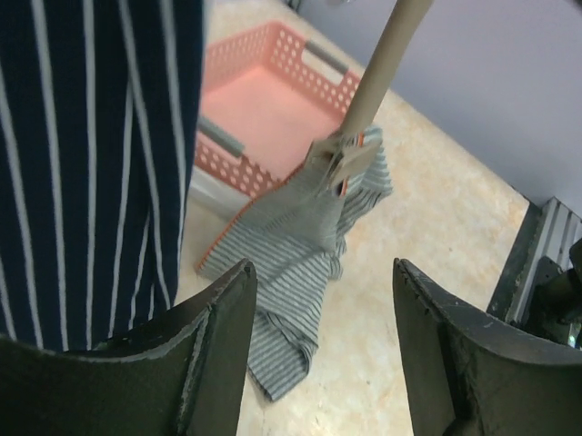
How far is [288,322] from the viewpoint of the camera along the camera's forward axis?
0.387m

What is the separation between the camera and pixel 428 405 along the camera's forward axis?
9.6cm

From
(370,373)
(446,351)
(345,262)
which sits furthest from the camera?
(345,262)

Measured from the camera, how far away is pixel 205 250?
43.3 cm

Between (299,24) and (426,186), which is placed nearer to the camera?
(426,186)

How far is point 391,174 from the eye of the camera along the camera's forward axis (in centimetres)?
63.0

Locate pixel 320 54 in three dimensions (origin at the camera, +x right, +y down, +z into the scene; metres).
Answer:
(0.048, -0.259, 0.619)

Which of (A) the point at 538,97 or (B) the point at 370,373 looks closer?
(B) the point at 370,373

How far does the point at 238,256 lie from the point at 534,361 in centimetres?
36.3

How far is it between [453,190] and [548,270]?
0.201 m

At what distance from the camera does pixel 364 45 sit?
869mm

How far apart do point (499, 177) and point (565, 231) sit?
0.159 metres

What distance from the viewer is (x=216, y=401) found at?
0.310ft

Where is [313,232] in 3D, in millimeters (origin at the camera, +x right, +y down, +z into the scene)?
(21, 14, 365)

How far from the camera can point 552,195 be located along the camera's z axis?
2.527 ft

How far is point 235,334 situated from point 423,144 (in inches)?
26.96

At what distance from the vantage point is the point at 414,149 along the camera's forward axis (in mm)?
701
